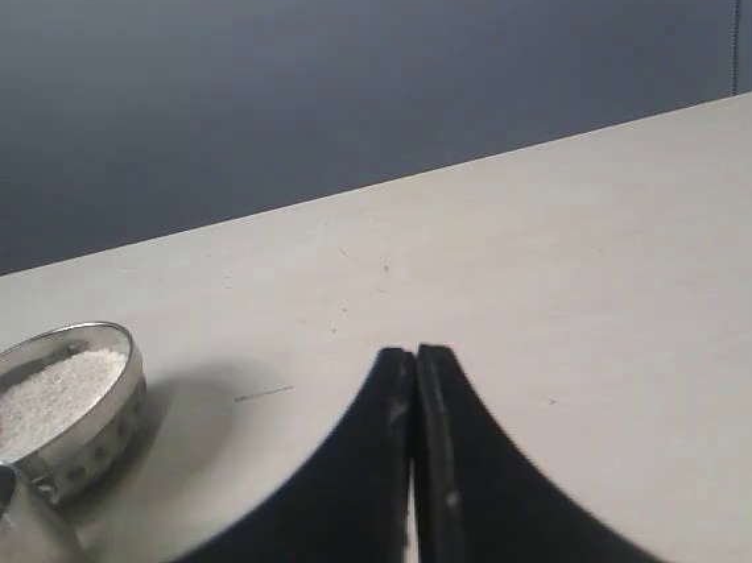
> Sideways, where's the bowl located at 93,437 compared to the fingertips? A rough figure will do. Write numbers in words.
eighteen centimetres left
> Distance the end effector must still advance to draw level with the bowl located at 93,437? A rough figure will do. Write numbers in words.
twenty-one centimetres
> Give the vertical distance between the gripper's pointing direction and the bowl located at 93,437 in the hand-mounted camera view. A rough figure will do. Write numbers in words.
eighteen centimetres down
